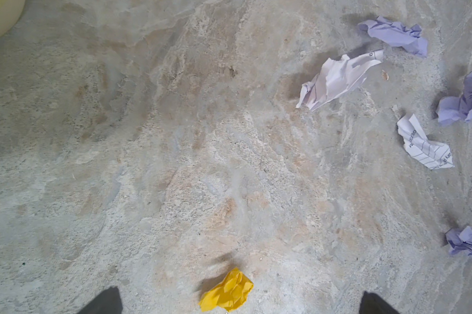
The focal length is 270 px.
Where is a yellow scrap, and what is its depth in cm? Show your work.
Location: (227, 289)
Endpoints: (217, 285), (237, 308)
Size in the image = sqrt((237 - 217)**2 + (308 - 285)**2) = 30 px
True size ~ 2.4 cm
Depth = focal length * true size / size in the image = 270 * 2.4 / 30 = 21.6 cm
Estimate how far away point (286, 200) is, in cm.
25.6
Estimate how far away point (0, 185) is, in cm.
19.4
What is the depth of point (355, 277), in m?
0.272
